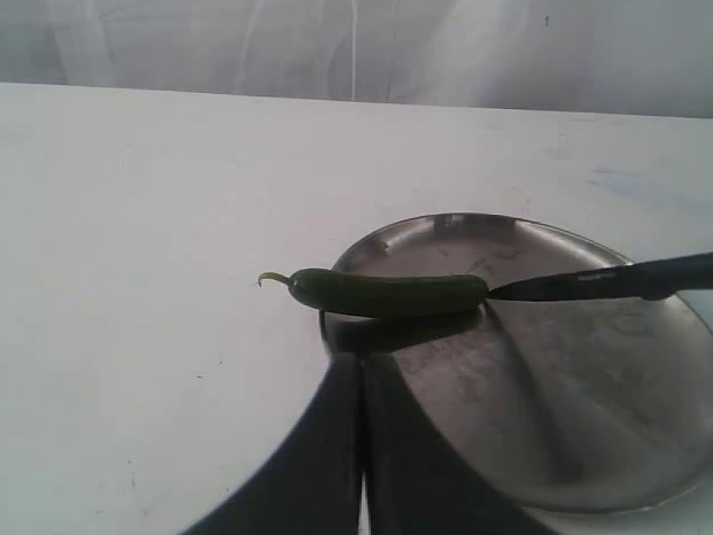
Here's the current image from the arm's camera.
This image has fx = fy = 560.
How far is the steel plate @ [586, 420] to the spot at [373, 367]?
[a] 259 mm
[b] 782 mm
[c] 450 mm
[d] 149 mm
a
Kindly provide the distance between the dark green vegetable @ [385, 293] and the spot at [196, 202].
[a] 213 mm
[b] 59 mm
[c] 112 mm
a
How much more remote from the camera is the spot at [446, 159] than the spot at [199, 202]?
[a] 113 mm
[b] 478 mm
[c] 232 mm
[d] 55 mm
a
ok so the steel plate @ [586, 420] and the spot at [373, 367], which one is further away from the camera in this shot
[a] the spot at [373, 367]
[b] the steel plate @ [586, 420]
b
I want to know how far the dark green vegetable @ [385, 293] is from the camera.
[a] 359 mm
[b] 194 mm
a
